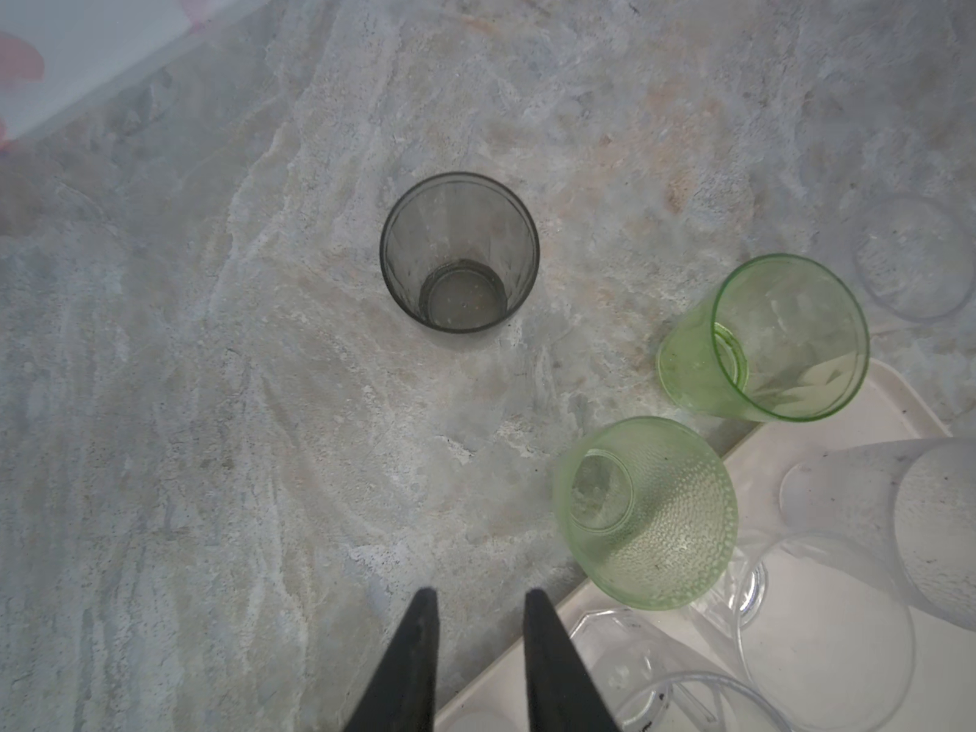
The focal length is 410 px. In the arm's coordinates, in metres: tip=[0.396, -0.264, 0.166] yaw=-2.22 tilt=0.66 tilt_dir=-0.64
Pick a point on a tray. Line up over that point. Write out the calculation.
Tray: at (967, 669)
Going straight down, the gripper lands at: (481, 519)
Error right in the image ~ 0.285 m
Error up in the image ~ -0.079 m
Image right, in the arm's axes = (cos(yaw), sin(yaw)) = (cos(-2.22), sin(-2.22)) = (-0.605, -0.797)
Image up, in the arm's axes = (-sin(yaw), cos(yaw)) = (0.797, -0.605)
Move = error right * image right + error up * image up = 0.285 * (-0.605, -0.797) + (-0.079) * (0.797, -0.605) = (-0.235, -0.179) m
Target = tip + move = (0.396, -0.264) + (-0.235, -0.179) = (0.161, -0.443) m
Length of the move = sqrt((-0.235)**2 + (-0.179)**2) = 0.295 m
Lined up before moving (within 0.02 m)? 0.295 >= 0.02, so no
